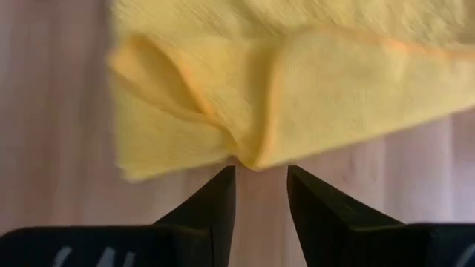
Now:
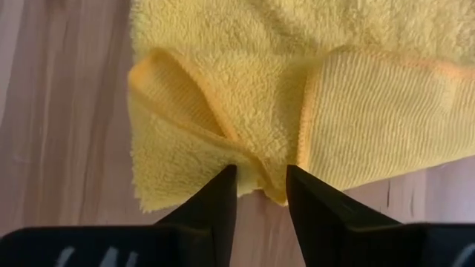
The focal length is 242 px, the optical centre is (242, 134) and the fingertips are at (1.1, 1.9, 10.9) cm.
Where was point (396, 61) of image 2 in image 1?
[353, 41]
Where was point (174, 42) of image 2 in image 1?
[153, 29]
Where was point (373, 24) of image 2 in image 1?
[334, 9]
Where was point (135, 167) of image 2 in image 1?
[119, 143]
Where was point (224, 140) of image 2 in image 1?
[200, 115]
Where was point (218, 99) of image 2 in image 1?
[195, 80]
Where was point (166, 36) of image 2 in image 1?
[145, 23]
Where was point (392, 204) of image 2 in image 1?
[355, 170]
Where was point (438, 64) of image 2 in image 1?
[390, 42]
